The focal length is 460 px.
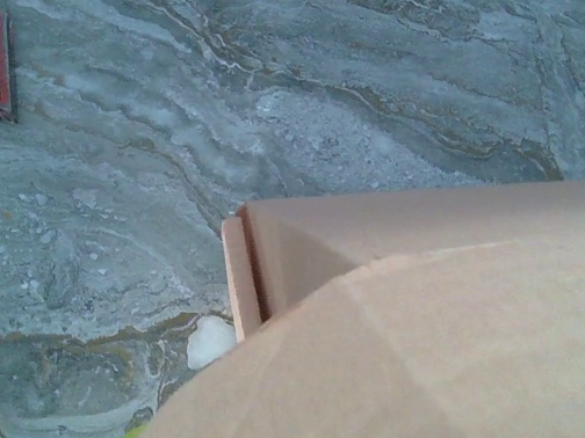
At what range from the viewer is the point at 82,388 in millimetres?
141

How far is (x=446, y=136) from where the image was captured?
0.788ft

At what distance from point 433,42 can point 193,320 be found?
22.8 centimetres

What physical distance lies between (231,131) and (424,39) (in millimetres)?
150

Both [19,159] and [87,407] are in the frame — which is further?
[19,159]

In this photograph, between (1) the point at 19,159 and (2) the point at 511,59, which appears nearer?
(1) the point at 19,159

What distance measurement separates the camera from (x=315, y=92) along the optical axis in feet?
0.77

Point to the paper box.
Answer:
(437,347)

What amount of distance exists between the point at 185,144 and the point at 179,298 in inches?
2.81

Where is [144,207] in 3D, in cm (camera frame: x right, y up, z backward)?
(-5.8, 0.4, -17.9)

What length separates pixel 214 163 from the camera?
0.20 meters

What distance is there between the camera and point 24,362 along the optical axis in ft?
0.46

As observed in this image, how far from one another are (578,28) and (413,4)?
13.6cm

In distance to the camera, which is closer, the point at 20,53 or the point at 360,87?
the point at 20,53

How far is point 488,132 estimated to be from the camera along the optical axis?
250 millimetres

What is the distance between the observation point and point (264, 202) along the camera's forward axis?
179 mm

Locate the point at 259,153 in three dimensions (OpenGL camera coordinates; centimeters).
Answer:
(-1.5, 3.0, -20.6)

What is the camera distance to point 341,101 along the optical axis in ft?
0.78
